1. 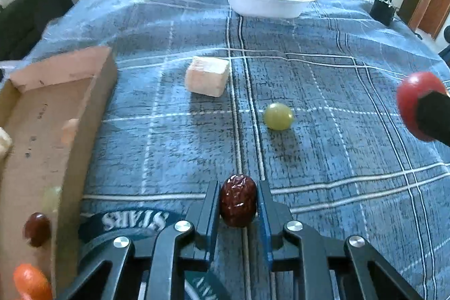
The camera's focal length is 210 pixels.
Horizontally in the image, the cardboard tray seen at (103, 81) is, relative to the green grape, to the left.
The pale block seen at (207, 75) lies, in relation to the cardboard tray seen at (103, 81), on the right side of it in the image.
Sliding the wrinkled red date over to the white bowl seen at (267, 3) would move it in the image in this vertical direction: up.
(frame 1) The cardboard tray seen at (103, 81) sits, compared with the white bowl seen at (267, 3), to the left in the photo.
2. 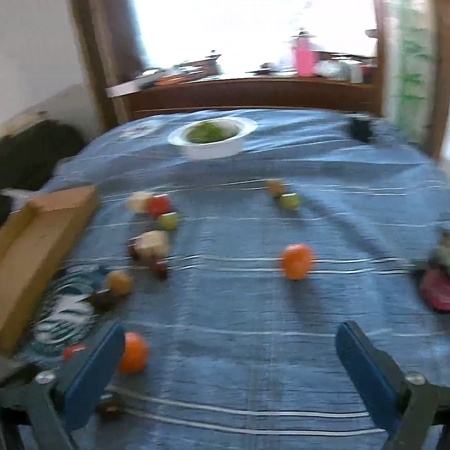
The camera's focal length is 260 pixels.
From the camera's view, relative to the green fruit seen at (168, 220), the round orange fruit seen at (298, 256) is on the right.
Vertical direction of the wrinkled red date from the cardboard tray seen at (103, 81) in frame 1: down
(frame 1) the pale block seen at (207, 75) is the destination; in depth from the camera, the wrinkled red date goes farther
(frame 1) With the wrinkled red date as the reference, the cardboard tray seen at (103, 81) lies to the left in the picture.
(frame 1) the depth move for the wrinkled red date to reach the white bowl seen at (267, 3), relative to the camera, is farther
